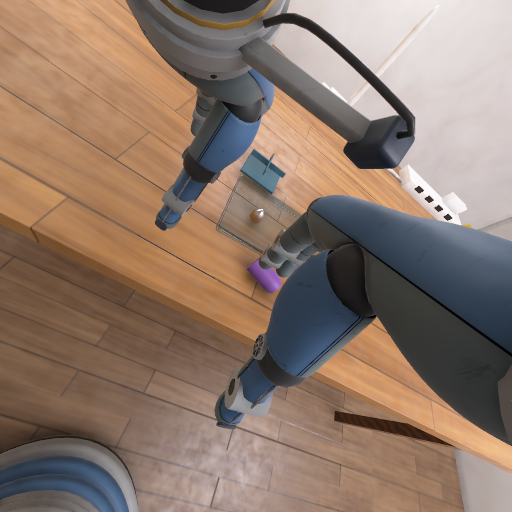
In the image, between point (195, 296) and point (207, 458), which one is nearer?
point (195, 296)

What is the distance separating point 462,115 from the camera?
1.793 metres

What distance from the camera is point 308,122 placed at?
0.969 m

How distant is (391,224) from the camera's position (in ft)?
0.335

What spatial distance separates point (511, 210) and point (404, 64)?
5.948 ft

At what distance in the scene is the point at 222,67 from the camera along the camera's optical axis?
0.412 ft

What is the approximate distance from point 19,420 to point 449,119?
3.066 metres

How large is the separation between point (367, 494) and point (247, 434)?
2.750 feet

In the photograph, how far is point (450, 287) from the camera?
6.8cm

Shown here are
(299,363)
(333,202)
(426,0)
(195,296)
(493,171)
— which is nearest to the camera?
(299,363)

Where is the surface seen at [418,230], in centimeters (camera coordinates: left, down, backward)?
(-6.4, -1.0, -9.0)

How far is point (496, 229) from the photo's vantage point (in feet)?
7.654

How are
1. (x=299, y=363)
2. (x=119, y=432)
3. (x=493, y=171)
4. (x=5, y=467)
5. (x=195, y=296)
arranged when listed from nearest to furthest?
1. (x=299, y=363)
2. (x=195, y=296)
3. (x=5, y=467)
4. (x=119, y=432)
5. (x=493, y=171)

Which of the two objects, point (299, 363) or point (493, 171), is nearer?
point (299, 363)

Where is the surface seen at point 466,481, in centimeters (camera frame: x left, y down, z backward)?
(-152.1, 162.9, -163.5)

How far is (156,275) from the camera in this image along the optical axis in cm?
39.8

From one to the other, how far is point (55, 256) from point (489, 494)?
2962 millimetres

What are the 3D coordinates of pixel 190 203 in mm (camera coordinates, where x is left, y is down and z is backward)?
(78, -63, -269)

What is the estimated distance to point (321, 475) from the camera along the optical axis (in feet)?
3.838

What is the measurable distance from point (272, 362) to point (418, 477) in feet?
7.230

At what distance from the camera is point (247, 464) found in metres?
1.021

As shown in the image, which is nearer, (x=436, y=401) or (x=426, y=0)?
(x=436, y=401)

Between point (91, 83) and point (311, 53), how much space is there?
6.330 feet
